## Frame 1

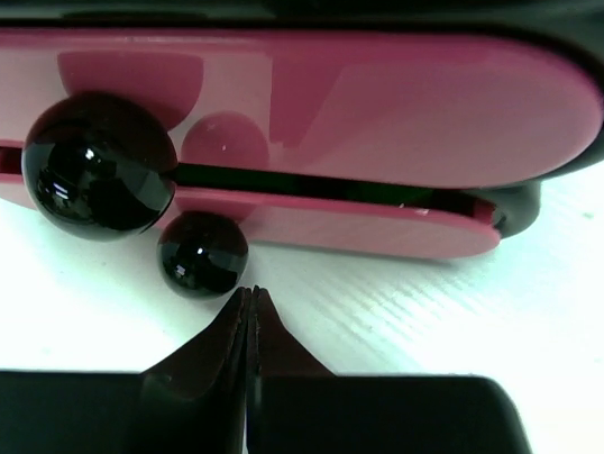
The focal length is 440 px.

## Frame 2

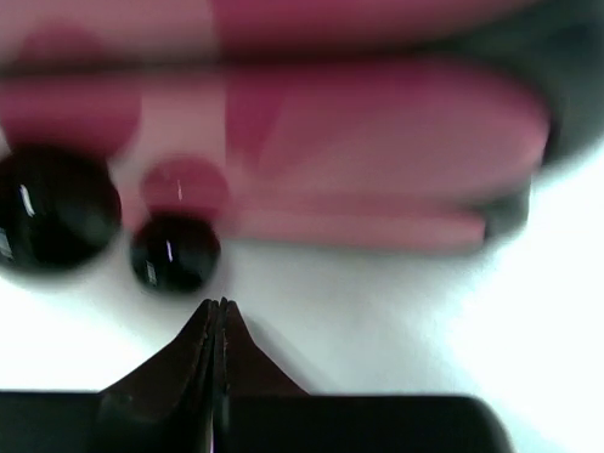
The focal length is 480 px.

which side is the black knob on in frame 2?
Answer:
left
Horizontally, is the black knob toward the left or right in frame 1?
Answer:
left
